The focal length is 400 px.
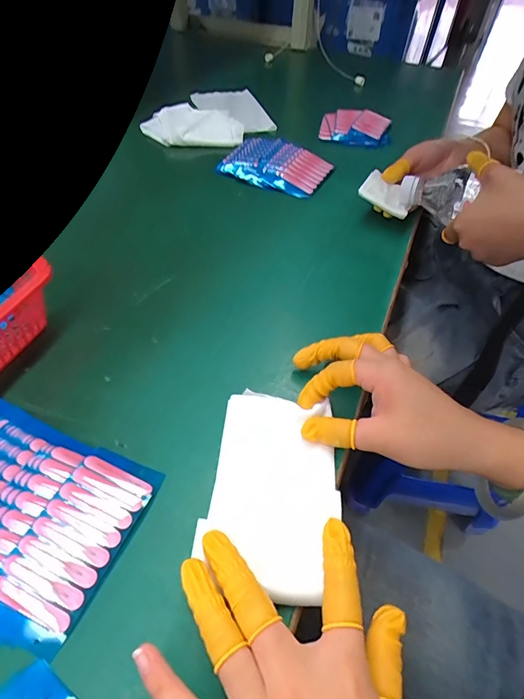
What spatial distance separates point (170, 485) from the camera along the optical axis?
0.917ft

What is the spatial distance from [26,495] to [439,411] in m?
0.28

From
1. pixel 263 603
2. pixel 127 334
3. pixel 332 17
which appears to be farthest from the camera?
pixel 332 17

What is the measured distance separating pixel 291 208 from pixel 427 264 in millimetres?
260

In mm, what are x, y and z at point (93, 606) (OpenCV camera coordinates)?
(-98, 149, 231)

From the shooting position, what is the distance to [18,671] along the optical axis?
0.21 meters

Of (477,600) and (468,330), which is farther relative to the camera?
(468,330)

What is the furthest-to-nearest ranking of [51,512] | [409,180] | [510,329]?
1. [510,329]
2. [409,180]
3. [51,512]

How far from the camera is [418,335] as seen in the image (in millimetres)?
562

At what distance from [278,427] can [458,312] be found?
40.8cm

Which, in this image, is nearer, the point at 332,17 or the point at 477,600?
the point at 477,600

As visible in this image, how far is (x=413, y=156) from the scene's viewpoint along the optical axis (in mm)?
520

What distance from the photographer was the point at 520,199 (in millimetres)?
379

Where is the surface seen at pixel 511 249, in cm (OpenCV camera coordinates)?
(25.0, -10.0, 39.8)

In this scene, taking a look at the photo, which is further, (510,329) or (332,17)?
(332,17)

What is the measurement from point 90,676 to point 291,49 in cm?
132.1

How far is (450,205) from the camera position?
1.512 ft

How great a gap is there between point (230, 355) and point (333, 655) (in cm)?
22.9

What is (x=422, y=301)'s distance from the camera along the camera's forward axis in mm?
582

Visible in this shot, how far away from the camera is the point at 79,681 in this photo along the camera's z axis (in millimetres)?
211

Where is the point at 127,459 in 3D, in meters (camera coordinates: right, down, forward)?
(-0.098, 0.081, 0.292)

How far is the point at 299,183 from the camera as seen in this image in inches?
22.17
